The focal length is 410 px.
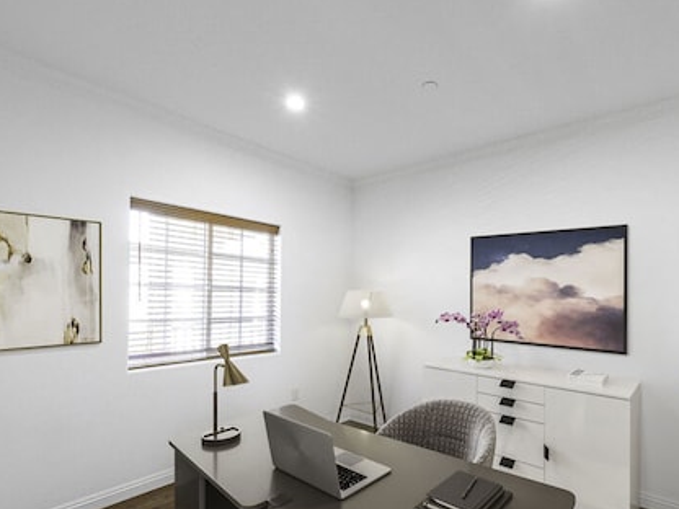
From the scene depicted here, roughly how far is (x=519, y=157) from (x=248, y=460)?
2821 mm

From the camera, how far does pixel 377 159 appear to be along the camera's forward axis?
3.77m

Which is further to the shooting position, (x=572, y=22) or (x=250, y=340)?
(x=250, y=340)

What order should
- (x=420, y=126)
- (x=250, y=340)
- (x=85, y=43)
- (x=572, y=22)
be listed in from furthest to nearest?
(x=250, y=340)
(x=420, y=126)
(x=85, y=43)
(x=572, y=22)

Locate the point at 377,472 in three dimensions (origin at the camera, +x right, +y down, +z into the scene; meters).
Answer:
(0.14, 0.80, 1.43)

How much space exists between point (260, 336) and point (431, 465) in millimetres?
2431

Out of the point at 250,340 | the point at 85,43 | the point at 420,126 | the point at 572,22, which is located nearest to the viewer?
the point at 572,22

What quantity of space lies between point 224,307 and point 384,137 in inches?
74.0

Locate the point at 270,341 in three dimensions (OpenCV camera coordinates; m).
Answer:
(-0.61, 0.81, 3.76)

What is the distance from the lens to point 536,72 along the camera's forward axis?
2242 mm

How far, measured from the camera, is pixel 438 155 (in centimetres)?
361

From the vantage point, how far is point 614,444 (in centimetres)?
204

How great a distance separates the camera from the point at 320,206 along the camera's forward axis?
4.14 meters

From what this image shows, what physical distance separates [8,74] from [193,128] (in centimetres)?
101

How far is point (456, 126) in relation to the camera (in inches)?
118

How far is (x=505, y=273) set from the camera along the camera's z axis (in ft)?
10.2

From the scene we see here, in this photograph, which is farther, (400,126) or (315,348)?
(315,348)

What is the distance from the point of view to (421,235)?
380 centimetres

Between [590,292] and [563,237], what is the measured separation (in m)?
0.44

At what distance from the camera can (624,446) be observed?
2008 millimetres

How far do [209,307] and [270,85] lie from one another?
1.73 m

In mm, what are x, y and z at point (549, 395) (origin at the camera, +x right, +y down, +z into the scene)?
(1297, 871, 2316)

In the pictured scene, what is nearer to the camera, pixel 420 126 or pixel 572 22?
pixel 572 22
